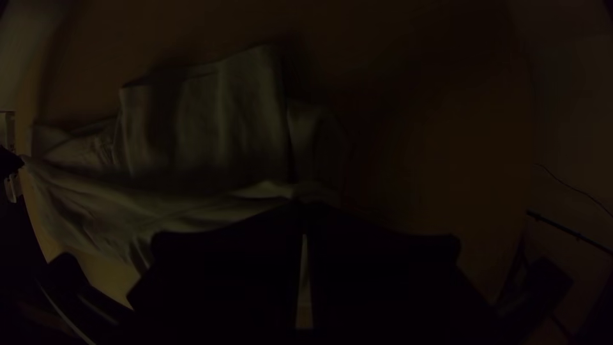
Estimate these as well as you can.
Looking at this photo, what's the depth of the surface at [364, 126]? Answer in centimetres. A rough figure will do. 17
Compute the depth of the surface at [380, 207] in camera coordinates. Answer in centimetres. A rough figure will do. 18
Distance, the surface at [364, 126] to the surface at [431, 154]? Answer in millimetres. 70
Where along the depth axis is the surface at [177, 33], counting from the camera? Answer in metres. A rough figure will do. 0.16
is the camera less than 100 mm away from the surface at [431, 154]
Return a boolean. False
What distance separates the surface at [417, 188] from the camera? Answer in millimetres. 177
